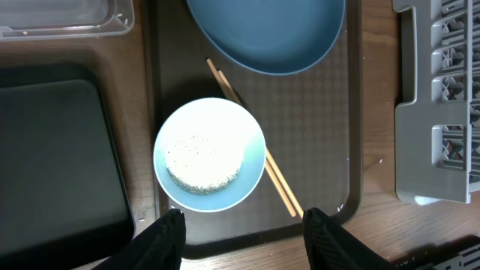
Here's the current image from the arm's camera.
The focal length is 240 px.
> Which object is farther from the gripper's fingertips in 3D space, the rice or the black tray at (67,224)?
the black tray
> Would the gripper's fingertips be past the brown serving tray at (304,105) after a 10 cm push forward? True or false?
false
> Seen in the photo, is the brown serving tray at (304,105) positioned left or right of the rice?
right
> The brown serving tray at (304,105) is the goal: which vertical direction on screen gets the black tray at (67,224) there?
up
